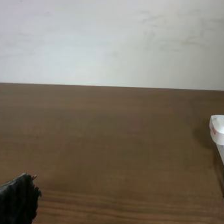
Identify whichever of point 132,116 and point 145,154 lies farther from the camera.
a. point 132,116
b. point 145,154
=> a.
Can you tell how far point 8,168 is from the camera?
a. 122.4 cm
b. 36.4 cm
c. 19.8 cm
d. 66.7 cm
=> b.
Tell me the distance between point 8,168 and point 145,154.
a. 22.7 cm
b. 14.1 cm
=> a.
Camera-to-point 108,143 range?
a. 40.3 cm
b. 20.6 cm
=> a.
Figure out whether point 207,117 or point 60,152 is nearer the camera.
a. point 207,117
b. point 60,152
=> b.
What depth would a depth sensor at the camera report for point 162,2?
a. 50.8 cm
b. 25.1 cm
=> a.
